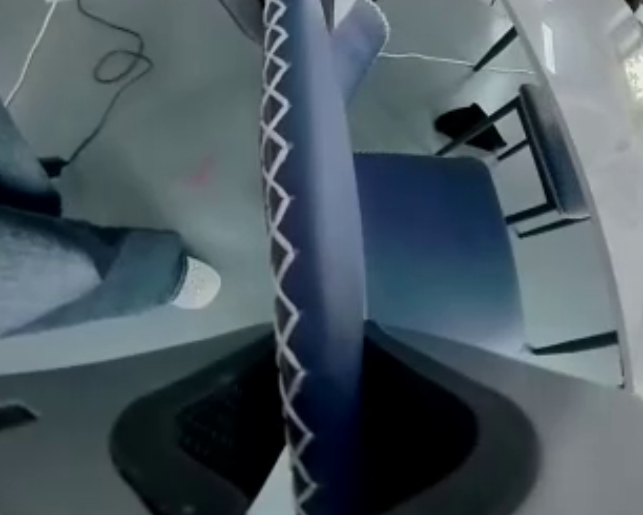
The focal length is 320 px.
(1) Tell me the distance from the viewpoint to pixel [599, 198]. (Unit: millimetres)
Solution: approx. 235 millimetres
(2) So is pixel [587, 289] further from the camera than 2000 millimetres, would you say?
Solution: nope
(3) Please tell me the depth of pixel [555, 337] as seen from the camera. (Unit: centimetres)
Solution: approx. 111 centimetres
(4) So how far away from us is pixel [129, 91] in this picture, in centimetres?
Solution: approx. 86 centimetres
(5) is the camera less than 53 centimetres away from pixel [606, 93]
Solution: yep
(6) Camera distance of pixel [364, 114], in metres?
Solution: approx. 1.05 metres
